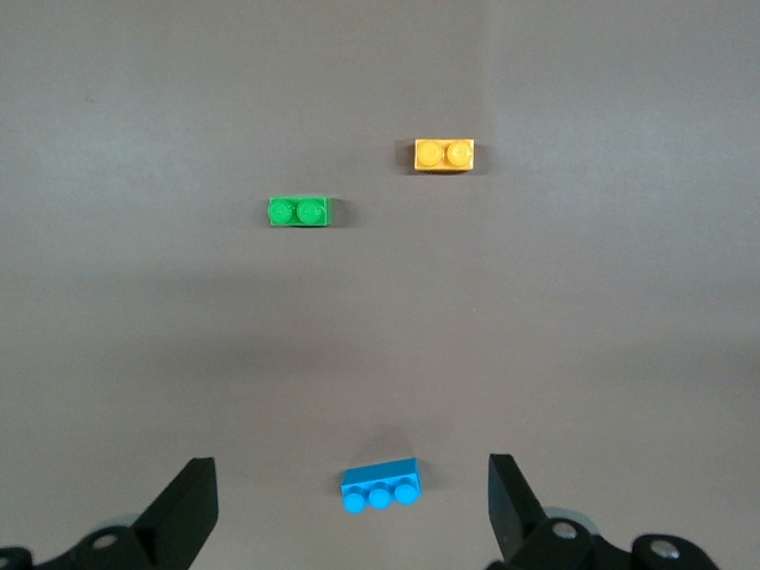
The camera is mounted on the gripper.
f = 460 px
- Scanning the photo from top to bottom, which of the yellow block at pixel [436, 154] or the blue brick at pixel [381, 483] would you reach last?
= the blue brick
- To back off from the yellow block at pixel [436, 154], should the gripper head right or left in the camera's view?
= left
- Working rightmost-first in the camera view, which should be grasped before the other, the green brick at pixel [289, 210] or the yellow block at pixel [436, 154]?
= the yellow block
